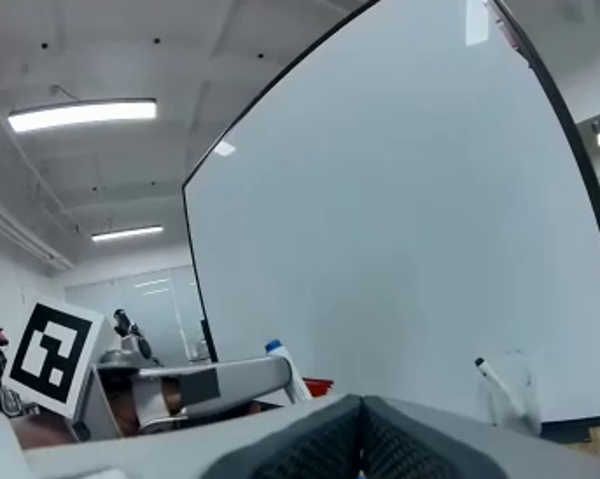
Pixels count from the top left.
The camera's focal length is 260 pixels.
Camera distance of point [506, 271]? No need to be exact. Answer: 31cm
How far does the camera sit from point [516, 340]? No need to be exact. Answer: 29cm
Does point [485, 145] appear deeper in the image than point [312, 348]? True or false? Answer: False
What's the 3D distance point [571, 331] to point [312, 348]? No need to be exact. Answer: 53cm
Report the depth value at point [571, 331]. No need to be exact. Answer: 23cm
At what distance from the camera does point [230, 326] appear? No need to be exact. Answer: 90cm
